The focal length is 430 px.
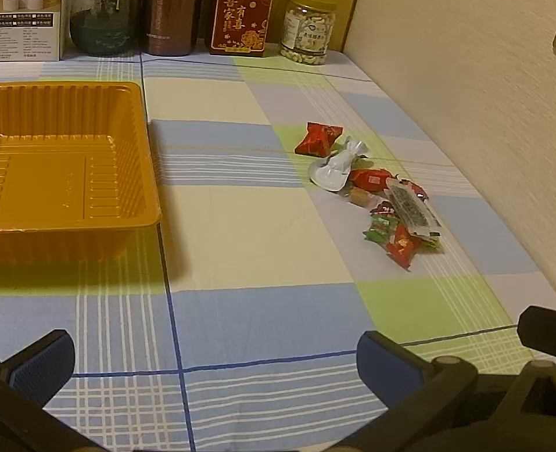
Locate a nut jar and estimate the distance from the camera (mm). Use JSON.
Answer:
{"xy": [309, 27], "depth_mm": 801}

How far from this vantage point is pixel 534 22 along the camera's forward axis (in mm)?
482

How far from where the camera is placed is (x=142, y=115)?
0.45 m

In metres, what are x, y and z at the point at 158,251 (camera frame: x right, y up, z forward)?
(-0.111, -0.024, 0.392)

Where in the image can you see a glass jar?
(104, 10)

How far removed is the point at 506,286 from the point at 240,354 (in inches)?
13.40

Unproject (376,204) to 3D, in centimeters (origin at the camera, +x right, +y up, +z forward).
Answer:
(12.3, 2.7, 52.9)

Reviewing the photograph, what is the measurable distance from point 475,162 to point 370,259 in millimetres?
317

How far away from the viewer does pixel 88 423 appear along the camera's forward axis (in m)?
0.26

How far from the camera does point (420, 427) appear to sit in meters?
0.07

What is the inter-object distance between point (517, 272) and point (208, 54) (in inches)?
25.86

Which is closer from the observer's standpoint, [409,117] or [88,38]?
[88,38]

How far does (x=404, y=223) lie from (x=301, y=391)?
0.23 meters

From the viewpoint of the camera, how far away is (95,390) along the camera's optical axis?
27.6 centimetres

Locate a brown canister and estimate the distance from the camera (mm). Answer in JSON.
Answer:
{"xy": [173, 10], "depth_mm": 696}

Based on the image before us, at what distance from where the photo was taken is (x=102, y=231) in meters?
0.31

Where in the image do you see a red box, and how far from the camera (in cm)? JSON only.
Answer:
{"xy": [243, 14], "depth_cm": 74.9}

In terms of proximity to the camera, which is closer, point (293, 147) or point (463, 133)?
point (293, 147)

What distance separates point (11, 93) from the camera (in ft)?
1.44

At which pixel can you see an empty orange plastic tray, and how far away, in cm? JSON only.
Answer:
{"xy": [36, 164], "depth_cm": 44.0}

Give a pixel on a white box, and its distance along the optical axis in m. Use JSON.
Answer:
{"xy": [28, 7], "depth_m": 0.567}

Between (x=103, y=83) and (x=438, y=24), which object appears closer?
(x=103, y=83)

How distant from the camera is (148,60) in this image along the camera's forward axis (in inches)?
28.29
